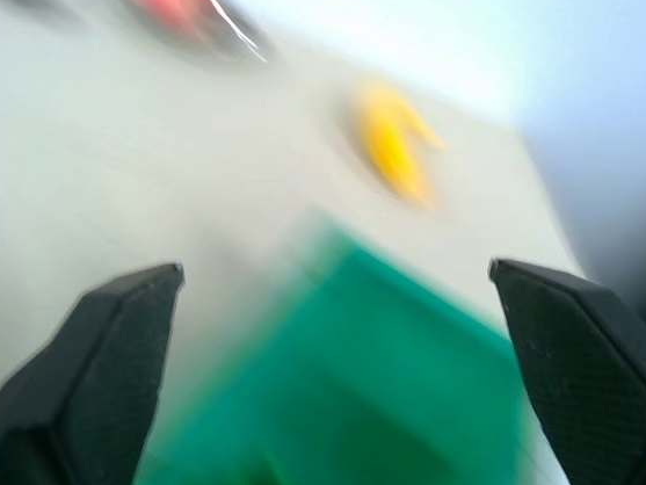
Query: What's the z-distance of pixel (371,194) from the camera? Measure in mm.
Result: 393
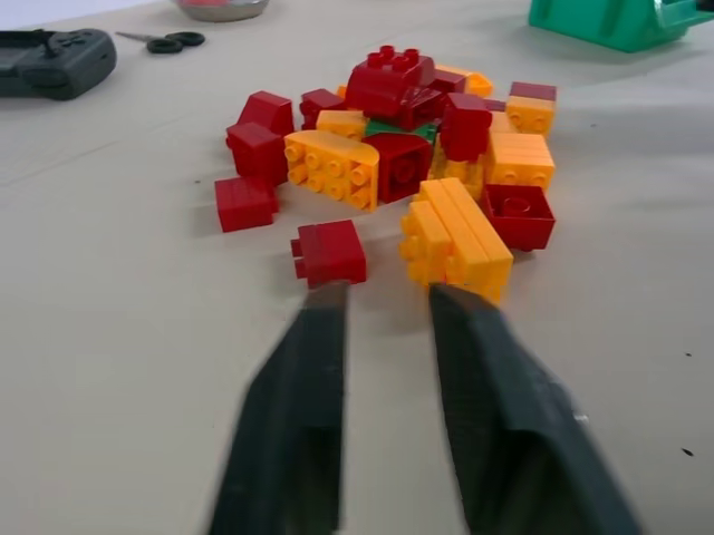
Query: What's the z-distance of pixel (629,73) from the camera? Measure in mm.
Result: 422
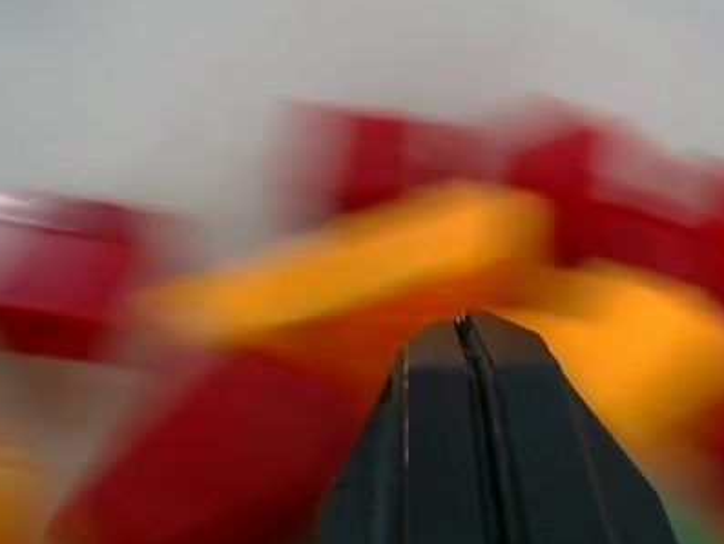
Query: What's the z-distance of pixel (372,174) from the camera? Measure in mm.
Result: 167
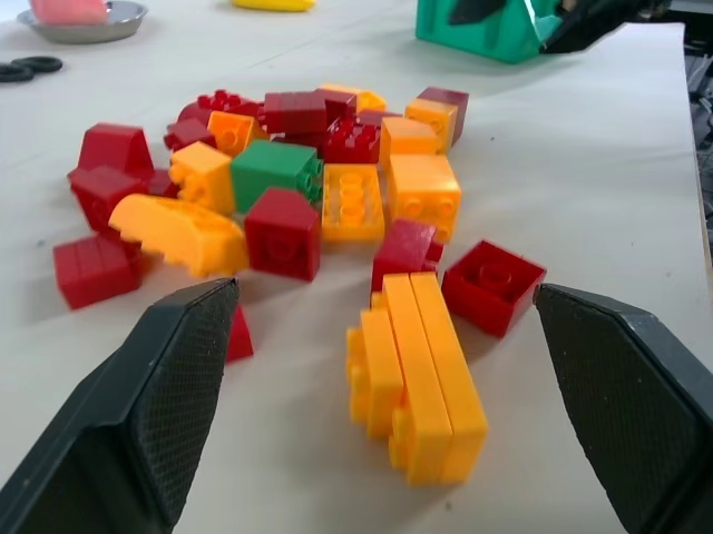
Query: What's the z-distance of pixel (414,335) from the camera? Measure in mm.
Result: 146
